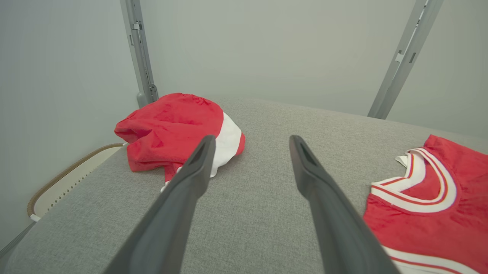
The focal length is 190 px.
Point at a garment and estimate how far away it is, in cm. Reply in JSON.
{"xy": [163, 129], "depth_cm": 26.8}
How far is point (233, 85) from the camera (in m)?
0.798
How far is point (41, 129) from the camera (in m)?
0.429
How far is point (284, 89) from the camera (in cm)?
75.7
